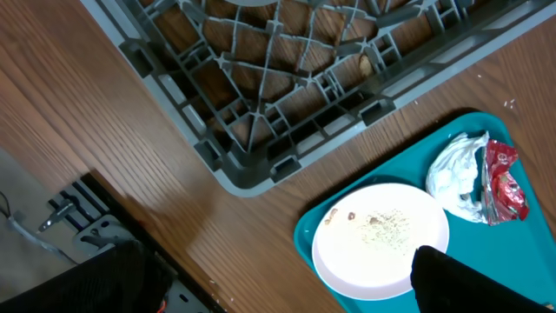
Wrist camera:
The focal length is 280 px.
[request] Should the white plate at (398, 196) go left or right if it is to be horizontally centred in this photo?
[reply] Left
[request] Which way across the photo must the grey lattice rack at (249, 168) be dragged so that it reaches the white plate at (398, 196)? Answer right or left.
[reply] Right
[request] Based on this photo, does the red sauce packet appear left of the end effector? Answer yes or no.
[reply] No
